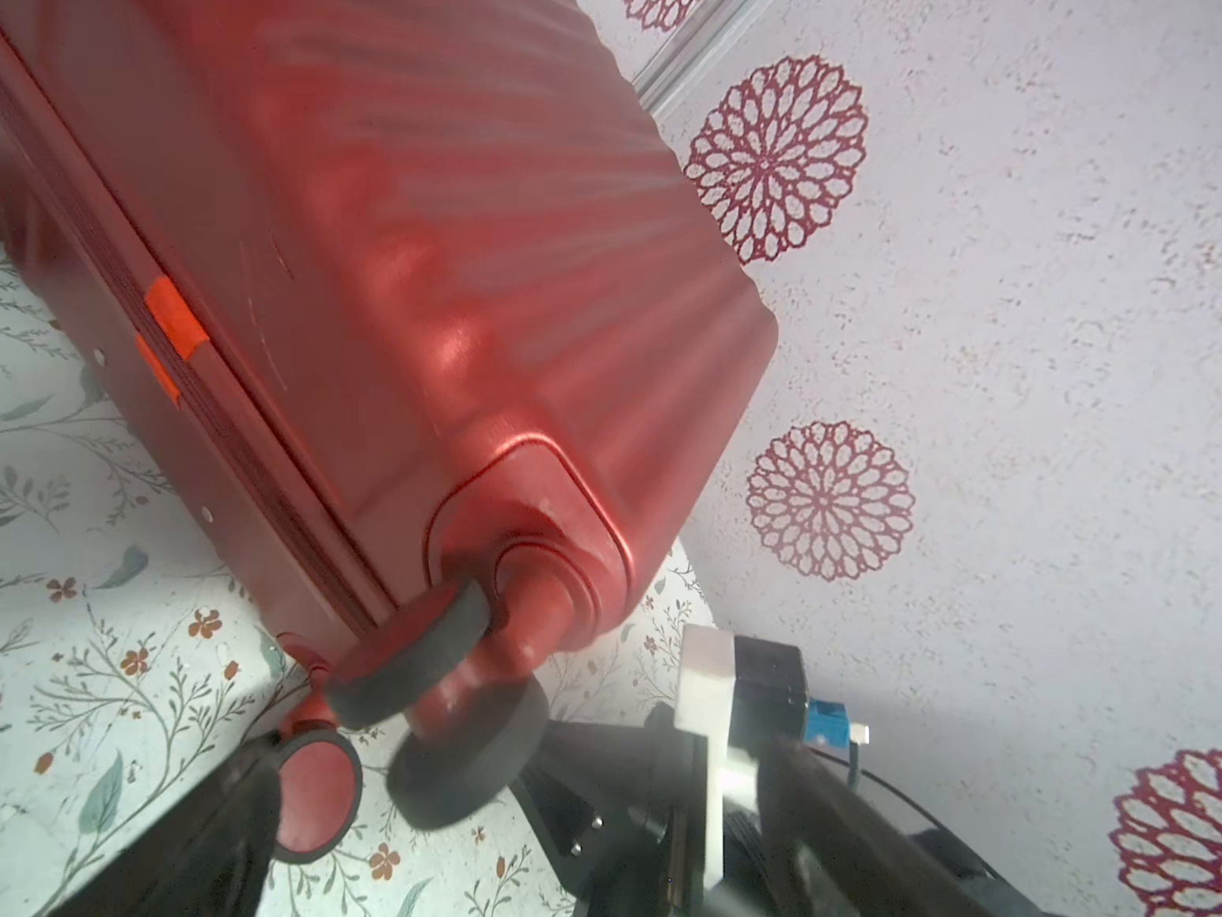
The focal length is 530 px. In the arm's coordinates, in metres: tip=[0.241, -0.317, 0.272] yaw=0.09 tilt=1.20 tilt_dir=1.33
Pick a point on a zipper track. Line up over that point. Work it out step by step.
Zipper track: pixel (258, 477)
Spot straight below the gripper: (189, 825)
Offset right in the image ≈ -0.040 m, ignoring height (the point only appears right of the landing spot because of the viewpoint)
Offset up in the image ≈ 0.099 m
Image right, in the arm's axes = (cos(yaw), sin(yaw)) = (cos(0.09), sin(0.09)) = (0.996, 0.090)
Image up, in the arm's axes = (-sin(yaw), cos(yaw)) = (-0.090, 0.996)
Move = offset right × image right + offset up × image up = -0.040 × (0.996, 0.090) + 0.099 × (-0.090, 0.996) = (-0.049, 0.095) m
Goal = tip + move = (0.241, -0.317) + (-0.049, 0.095) = (0.192, -0.222) m
Distance to move = √((-0.049)² + 0.095²) = 0.107 m
Lined up to begin with (within 0.02 m)? 0.107 ≥ 0.02, so no
